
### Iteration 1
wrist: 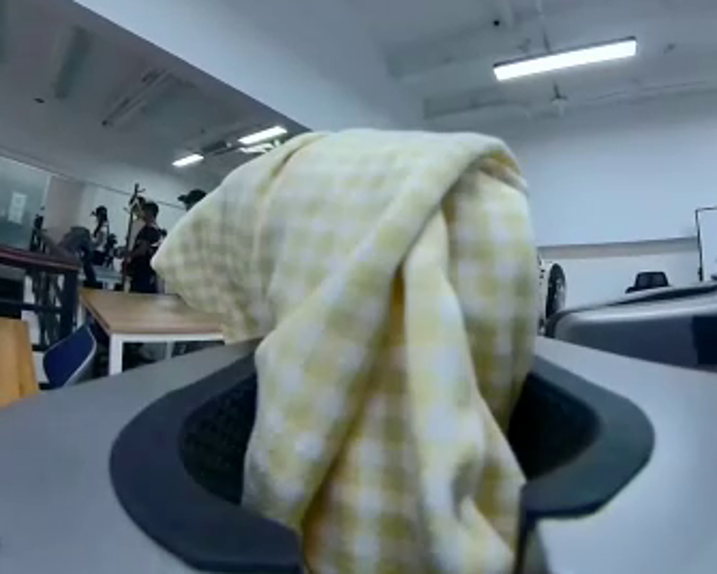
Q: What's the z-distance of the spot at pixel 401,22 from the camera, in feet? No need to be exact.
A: 7
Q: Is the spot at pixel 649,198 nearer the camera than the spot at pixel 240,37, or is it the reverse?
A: spot at pixel 240,37
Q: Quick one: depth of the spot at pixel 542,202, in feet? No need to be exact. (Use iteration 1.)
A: 10
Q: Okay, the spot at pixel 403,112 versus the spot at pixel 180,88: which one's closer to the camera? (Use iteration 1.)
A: spot at pixel 403,112

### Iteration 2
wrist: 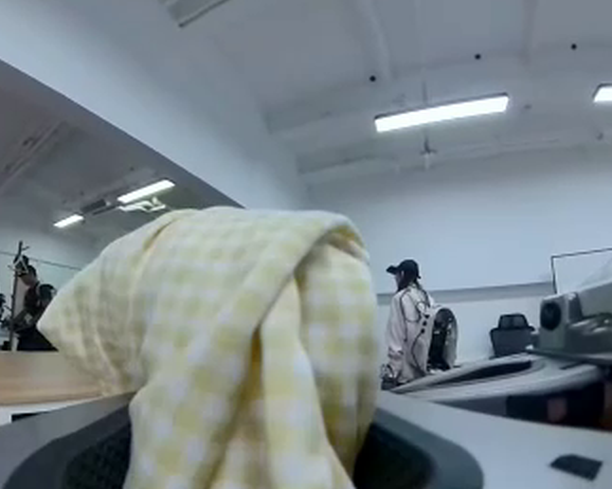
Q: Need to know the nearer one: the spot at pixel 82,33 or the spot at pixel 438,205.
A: spot at pixel 82,33
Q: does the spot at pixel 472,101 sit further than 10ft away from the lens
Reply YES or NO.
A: NO

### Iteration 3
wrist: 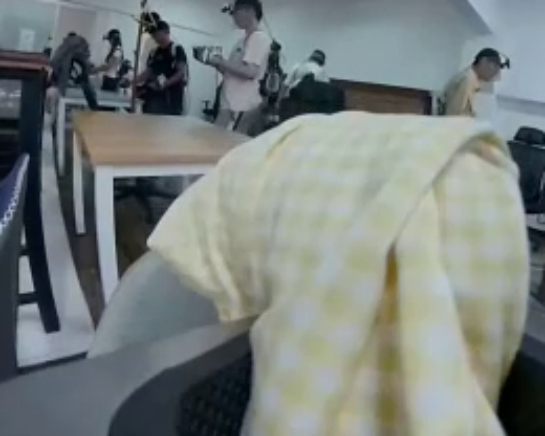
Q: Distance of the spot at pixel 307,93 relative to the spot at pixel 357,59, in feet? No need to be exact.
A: 8
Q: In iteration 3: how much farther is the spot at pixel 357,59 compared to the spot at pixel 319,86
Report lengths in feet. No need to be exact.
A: 6
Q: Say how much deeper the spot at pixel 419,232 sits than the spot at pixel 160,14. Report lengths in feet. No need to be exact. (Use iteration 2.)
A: 7
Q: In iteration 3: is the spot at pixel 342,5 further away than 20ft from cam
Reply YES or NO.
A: NO
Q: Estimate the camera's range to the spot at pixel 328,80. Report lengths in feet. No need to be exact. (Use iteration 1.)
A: 7
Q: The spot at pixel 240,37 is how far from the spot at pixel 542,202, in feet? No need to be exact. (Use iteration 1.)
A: 11
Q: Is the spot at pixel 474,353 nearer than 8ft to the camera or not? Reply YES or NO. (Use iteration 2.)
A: NO
